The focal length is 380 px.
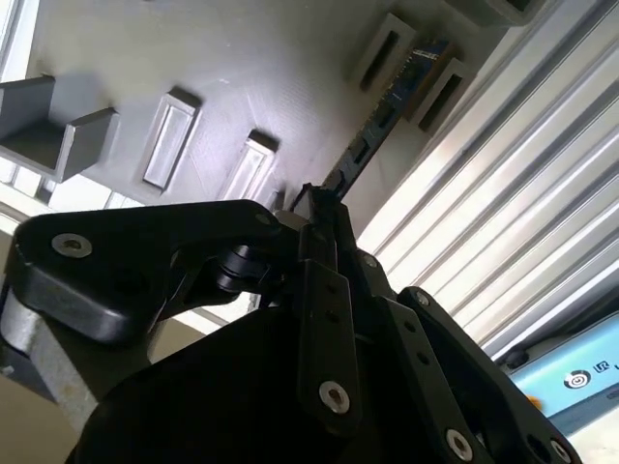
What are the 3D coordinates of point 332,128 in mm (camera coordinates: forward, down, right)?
(211, -57, 13)

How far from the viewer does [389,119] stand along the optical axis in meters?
0.146

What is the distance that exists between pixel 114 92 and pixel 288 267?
0.519ft

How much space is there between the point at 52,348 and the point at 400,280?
9.10 inches

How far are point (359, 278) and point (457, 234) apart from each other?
6.34 inches

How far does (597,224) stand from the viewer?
24.5 cm

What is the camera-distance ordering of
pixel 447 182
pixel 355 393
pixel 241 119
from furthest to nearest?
1. pixel 447 182
2. pixel 241 119
3. pixel 355 393

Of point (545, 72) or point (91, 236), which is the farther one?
point (545, 72)

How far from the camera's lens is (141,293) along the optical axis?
70mm

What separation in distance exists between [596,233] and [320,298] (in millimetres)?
247

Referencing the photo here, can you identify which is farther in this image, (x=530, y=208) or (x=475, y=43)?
(x=530, y=208)

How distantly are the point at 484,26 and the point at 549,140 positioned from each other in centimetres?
8.1

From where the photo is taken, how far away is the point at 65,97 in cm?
20.6

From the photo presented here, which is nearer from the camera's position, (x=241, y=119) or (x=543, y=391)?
(x=241, y=119)

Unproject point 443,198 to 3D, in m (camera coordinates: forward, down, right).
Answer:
(0.238, -0.020, 0.084)

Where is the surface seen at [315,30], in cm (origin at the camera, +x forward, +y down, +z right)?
(18.9, -10.0, 0.4)

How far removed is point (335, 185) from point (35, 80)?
0.162m

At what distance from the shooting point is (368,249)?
0.256m

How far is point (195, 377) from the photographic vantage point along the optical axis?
0.215 ft

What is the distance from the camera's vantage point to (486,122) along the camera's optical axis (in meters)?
0.216

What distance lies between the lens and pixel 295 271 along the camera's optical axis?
10.6cm

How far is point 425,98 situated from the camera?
185 millimetres

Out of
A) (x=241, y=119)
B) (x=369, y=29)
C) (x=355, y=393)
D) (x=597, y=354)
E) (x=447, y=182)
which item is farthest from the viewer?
(x=597, y=354)
